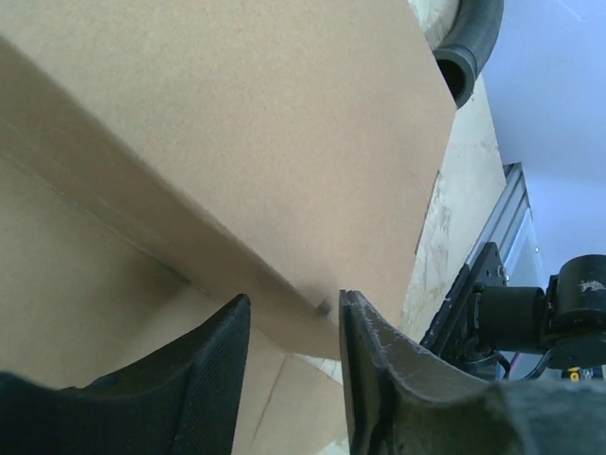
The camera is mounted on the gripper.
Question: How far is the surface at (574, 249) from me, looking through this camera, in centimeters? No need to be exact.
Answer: Approx. 61 cm

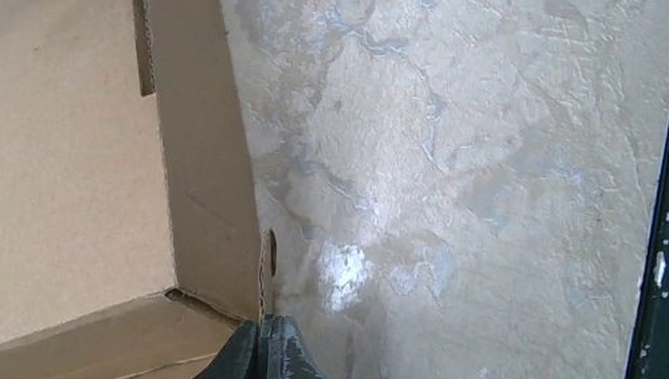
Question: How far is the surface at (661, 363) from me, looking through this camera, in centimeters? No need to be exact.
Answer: Approx. 15 cm

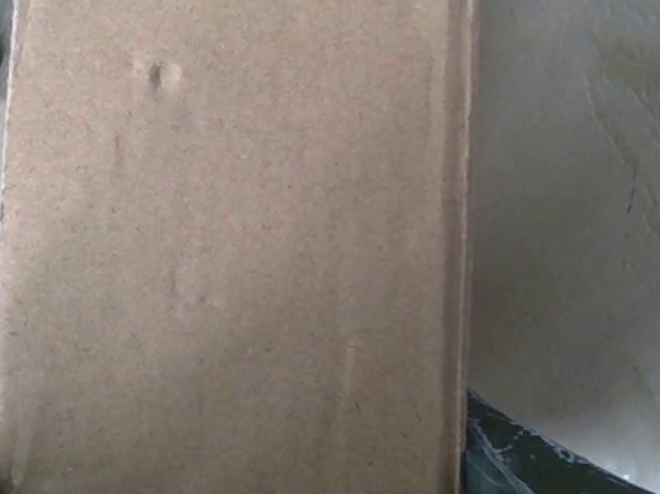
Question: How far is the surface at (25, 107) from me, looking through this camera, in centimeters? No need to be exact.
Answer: Approx. 10 cm

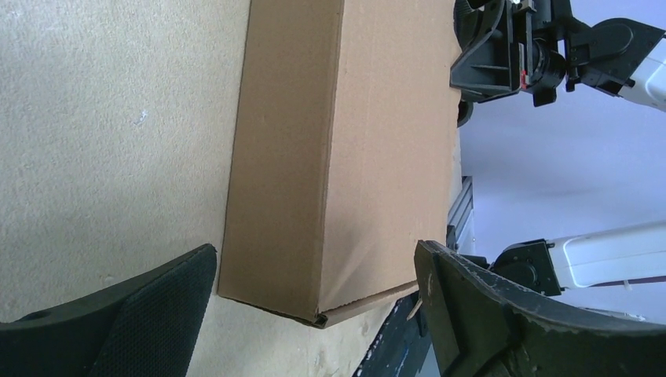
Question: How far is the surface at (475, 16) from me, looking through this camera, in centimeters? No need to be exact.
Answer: Approx. 37 cm

